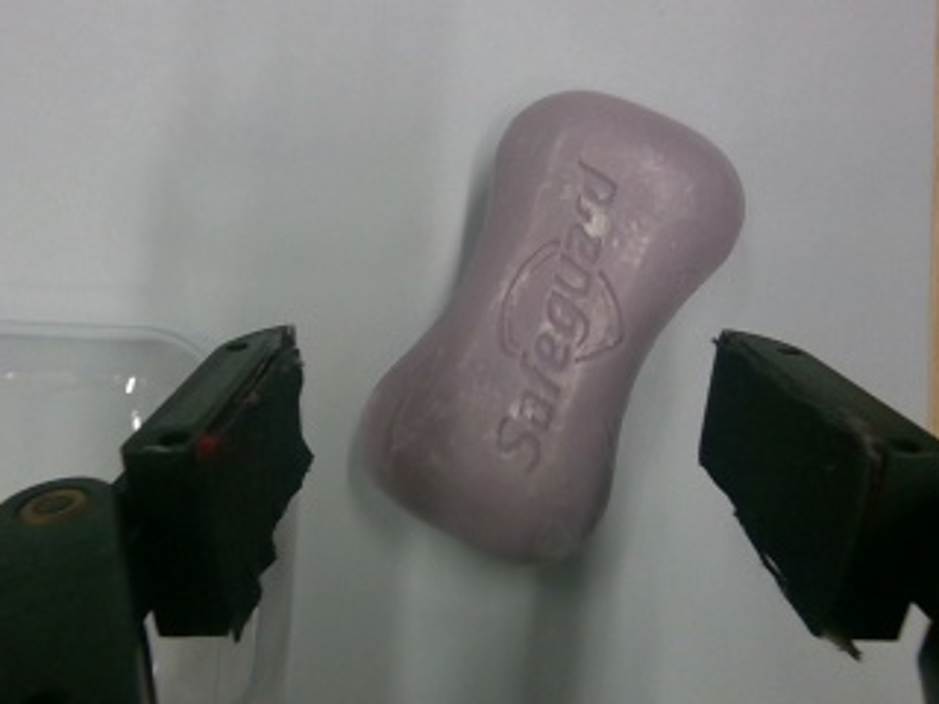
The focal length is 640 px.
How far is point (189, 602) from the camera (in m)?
0.07
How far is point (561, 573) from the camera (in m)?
0.14
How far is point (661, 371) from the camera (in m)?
0.14
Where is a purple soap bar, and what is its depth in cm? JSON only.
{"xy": [617, 198], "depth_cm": 11.6}
